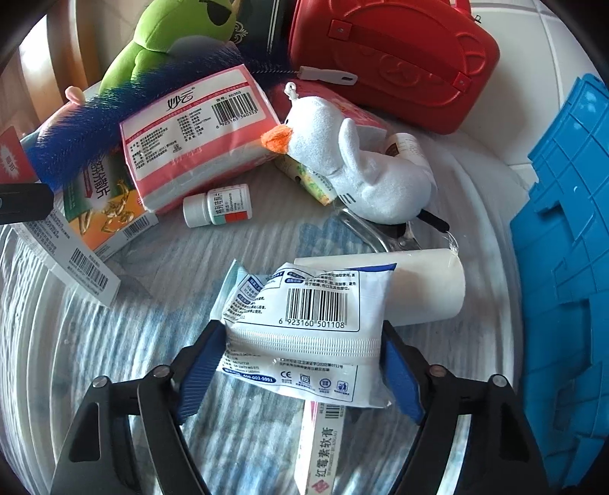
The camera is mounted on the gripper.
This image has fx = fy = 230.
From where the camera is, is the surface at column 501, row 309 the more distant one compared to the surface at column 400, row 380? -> yes
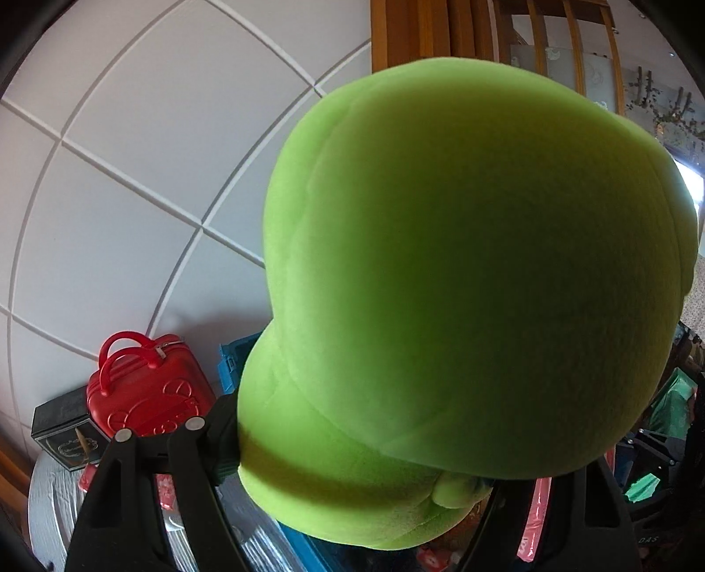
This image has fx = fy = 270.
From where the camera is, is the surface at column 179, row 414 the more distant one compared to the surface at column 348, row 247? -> yes
